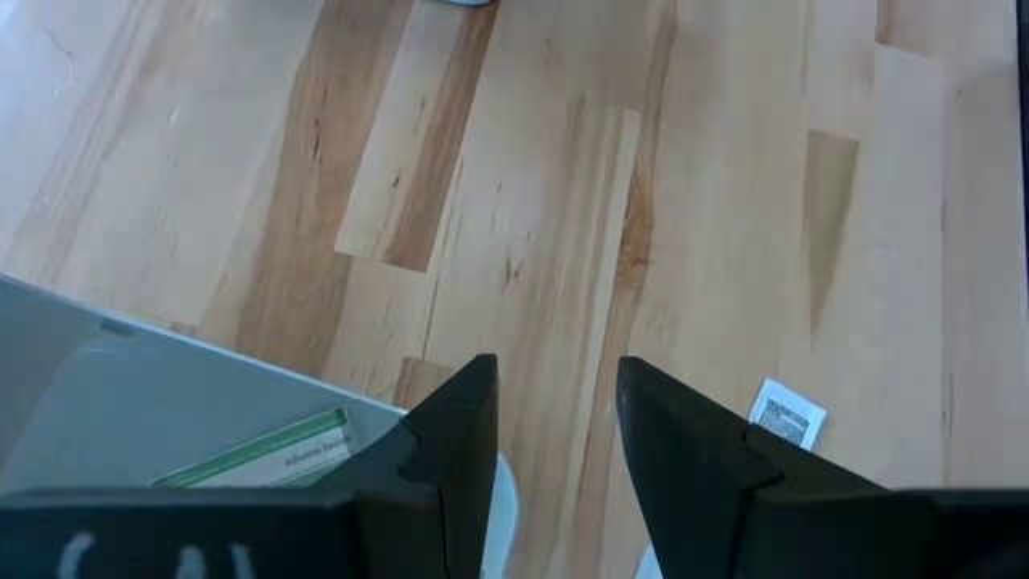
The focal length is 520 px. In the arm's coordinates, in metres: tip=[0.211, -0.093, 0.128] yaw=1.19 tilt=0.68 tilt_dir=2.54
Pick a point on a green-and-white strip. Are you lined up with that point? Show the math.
Green-and-white strip: pixel (280, 460)
Going straight down, the gripper lands at: (491, 423)
Error right in the image: about -0.087 m
Error up in the image: about -0.017 m
Image right, in the arm's axes = (cos(yaw), sin(yaw)) = (cos(1.19), sin(1.19)) = (0.372, 0.928)
Image up, in the arm's axes = (-sin(yaw), cos(yaw)) = (-0.928, 0.372)
Move = error right * image right + error up * image up = -0.087 * (0.372, 0.928) + (-0.017) * (-0.928, 0.372) = (-0.017, -0.087) m
Target = tip + move = (0.211, -0.093) + (-0.017, -0.087) = (0.194, -0.180) m
Distance to move = sqrt((-0.017)^2 + (-0.087)^2) = 0.089 m
Lined up (within 0.02 m)? 0.089 >= 0.02, so no
